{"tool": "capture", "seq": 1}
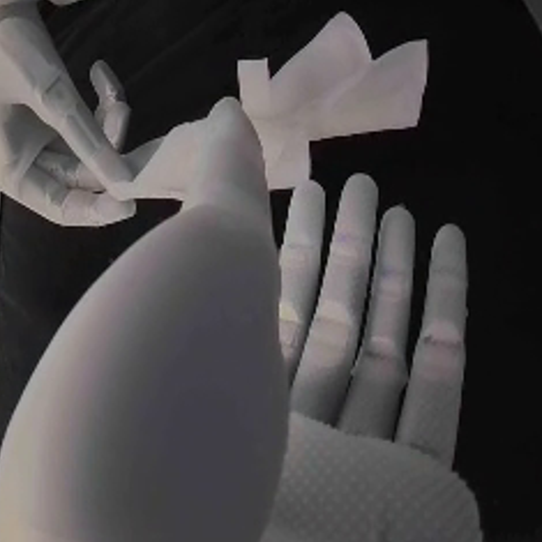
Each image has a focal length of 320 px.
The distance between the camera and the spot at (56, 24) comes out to 38.6 inches.
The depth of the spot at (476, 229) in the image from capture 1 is 17.7 inches.
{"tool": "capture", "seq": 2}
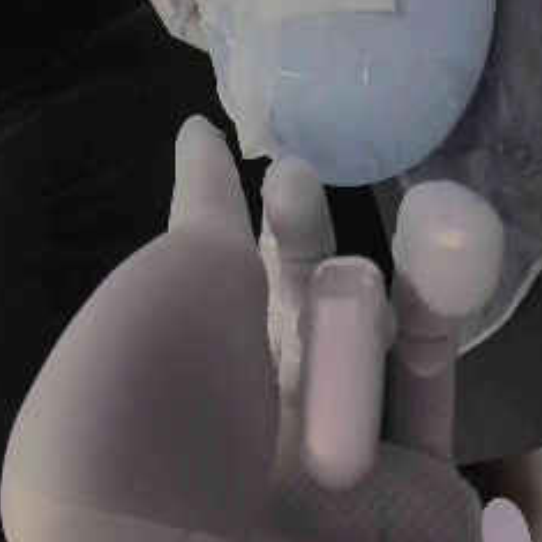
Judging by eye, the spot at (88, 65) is 38.7 inches from the camera.
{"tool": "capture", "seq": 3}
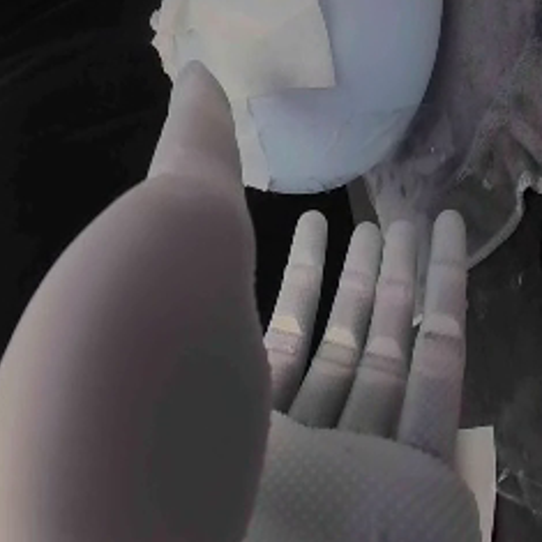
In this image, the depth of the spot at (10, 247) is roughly 31.4 inches.
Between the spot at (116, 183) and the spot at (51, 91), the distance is 18.9 inches.
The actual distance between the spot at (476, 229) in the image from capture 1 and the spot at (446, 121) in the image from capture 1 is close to 5.8 inches.
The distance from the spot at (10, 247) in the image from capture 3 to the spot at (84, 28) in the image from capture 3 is 28.0 inches.
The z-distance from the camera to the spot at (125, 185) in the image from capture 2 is 32.9 inches.
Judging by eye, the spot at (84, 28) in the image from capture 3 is 35.4 inches from the camera.
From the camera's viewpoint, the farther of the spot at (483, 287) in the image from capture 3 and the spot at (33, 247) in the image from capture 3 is the spot at (33, 247) in the image from capture 3.
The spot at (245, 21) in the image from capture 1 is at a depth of 24.2 inches.
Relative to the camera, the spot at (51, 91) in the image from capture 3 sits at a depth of 34.4 inches.
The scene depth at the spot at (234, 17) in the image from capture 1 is 24.6 inches.
